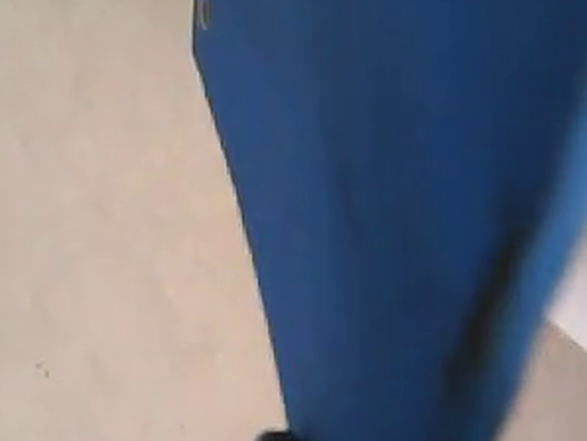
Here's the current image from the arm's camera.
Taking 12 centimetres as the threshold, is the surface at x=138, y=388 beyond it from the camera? yes
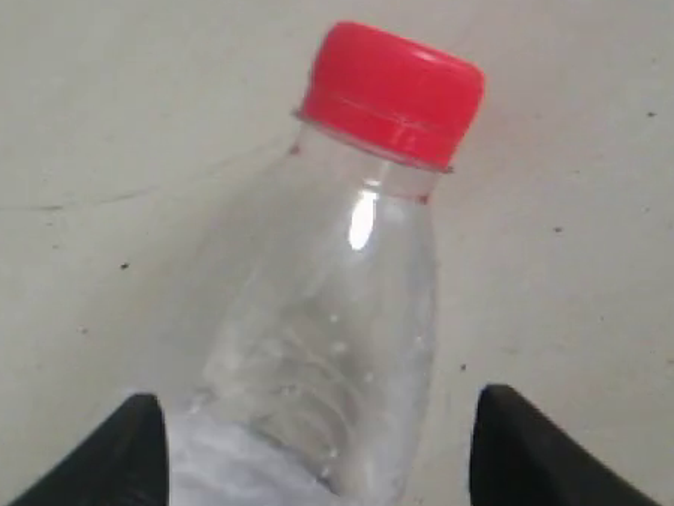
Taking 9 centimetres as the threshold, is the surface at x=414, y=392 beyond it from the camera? yes
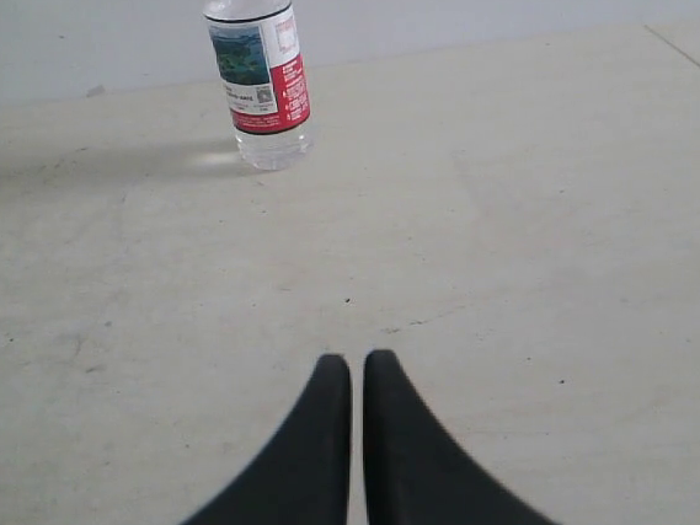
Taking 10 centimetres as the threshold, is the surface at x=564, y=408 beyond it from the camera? yes
